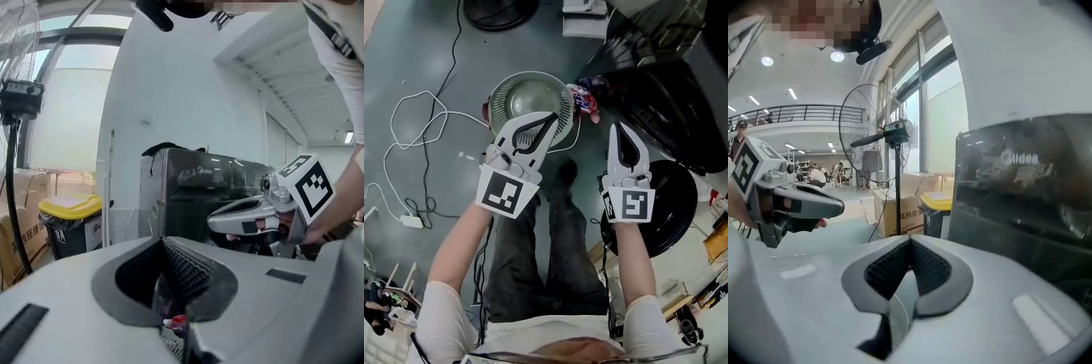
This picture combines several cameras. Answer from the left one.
<question>How far back from the yellow-lidded bin at pixel (74, 213) is the surface at (106, 124) along the optical axis?</question>
<answer>Roughly 32cm.</answer>
<question>What is the distance between the camera and the surface at (58, 232)?</question>
<answer>Roughly 46cm.</answer>
<question>Camera-to-surface at (148, 84) range?</question>
<answer>Roughly 89cm.</answer>
<question>distance camera the surface at (129, 223)</question>
<answer>Roughly 76cm.</answer>
